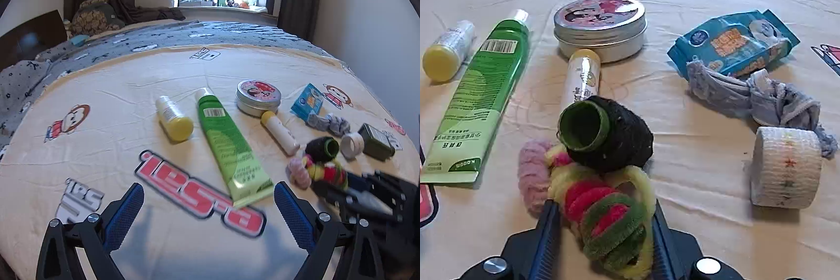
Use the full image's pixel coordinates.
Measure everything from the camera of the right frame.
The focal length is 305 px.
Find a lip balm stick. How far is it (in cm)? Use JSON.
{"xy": [582, 77], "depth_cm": 17.2}
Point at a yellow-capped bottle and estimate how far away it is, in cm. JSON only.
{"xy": [449, 50], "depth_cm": 21.1}
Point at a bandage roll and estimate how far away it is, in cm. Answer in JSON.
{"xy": [787, 173], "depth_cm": 10.0}
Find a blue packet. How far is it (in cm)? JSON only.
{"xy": [735, 43], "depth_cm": 17.8}
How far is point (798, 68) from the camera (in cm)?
18.5
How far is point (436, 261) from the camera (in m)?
0.117
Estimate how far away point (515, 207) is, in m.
0.136
